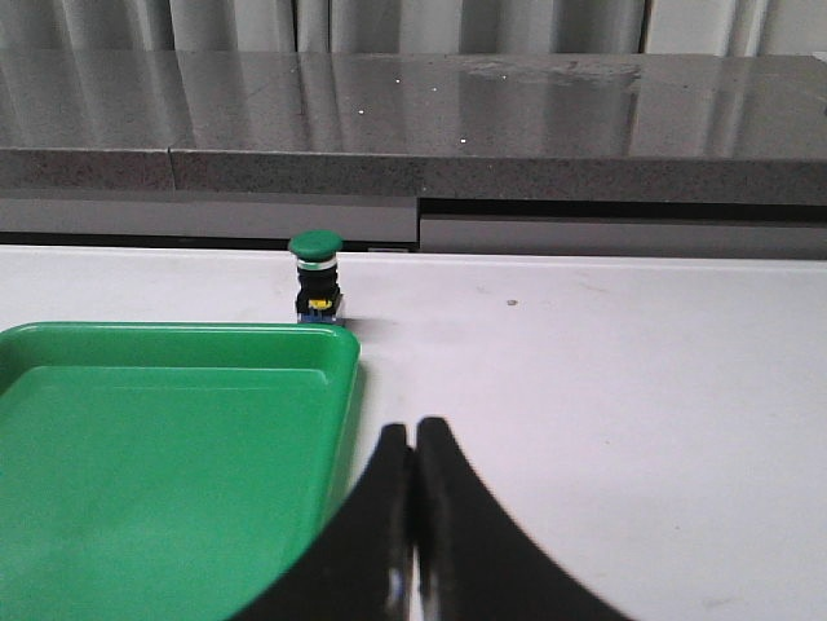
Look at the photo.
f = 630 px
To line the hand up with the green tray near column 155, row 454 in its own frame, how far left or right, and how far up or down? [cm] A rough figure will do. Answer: 15 centimetres left and 14 centimetres down
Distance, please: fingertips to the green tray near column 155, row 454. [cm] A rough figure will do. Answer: roughly 30 centimetres
